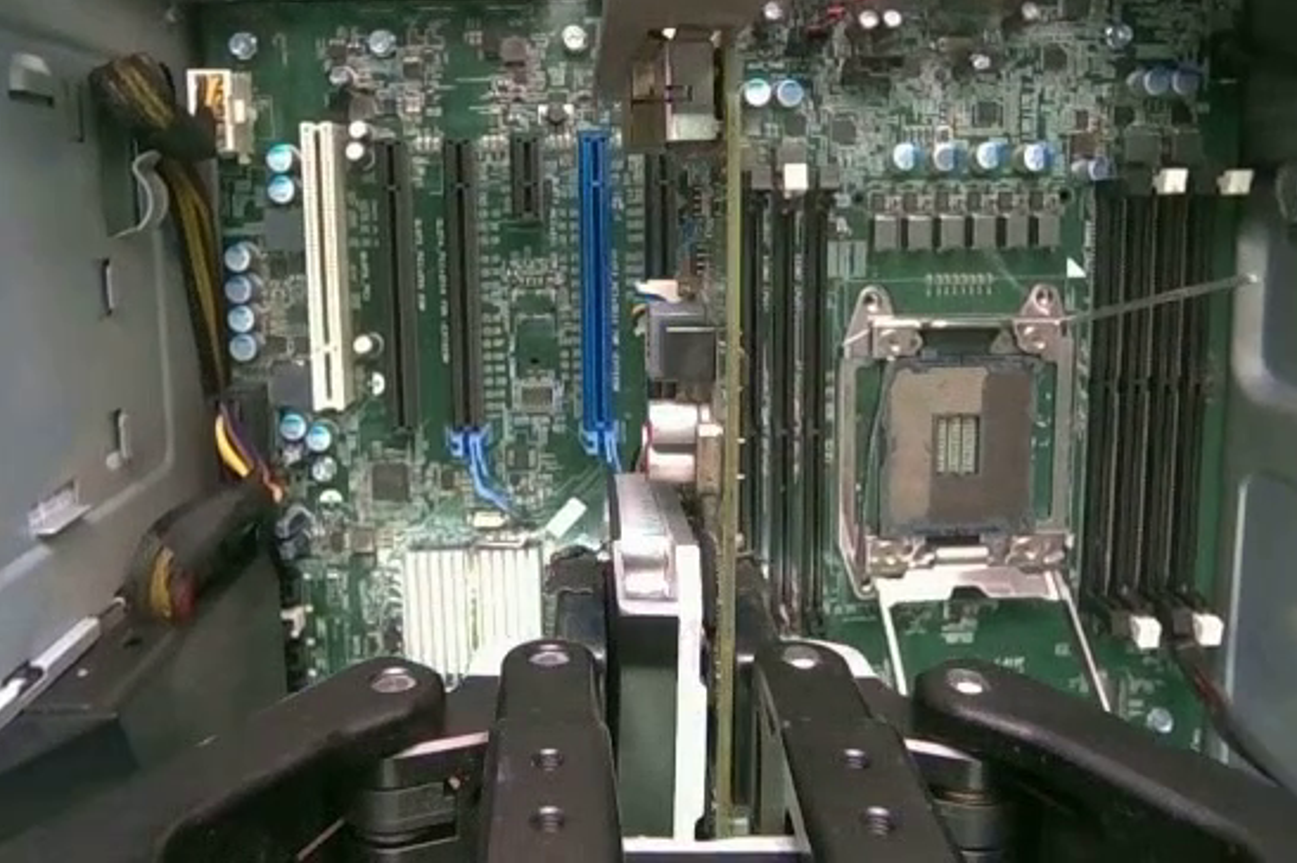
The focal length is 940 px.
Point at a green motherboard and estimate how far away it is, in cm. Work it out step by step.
Pixel: (952, 150)
Opposite edges: (239, 320), (1227, 332)
Apparent span = sqrt((1227 - 239)**2 + (332 - 320)**2) = 988 px
Physical span ~ 31.6 cm
Distance = focal length * physical span / apparent span = 940 * 31.6 / 988 = 30.1 cm
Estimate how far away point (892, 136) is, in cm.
29.2
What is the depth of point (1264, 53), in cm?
28.5
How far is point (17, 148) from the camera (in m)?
0.196
